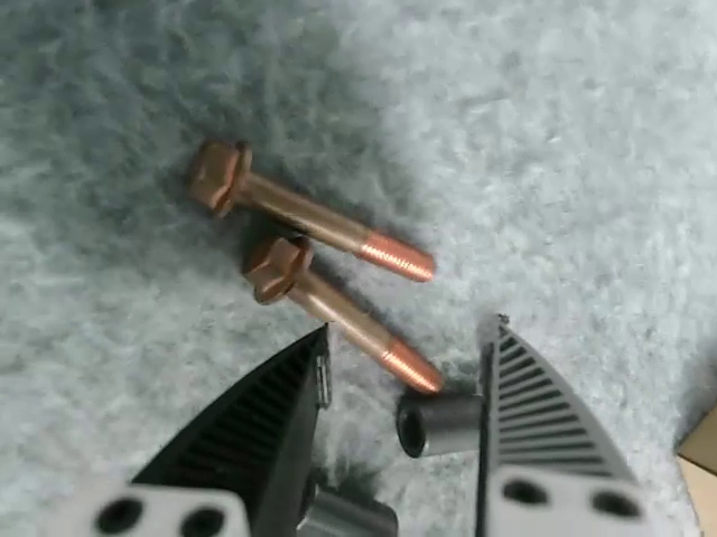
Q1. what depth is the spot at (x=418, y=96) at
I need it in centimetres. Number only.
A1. 15.1

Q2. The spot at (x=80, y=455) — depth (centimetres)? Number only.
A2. 12.4

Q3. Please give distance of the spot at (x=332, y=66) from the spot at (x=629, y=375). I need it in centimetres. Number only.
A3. 16.9

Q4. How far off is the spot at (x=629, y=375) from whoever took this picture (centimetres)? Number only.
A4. 20.8

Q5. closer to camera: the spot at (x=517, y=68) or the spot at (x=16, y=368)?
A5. spot at (x=16, y=368)

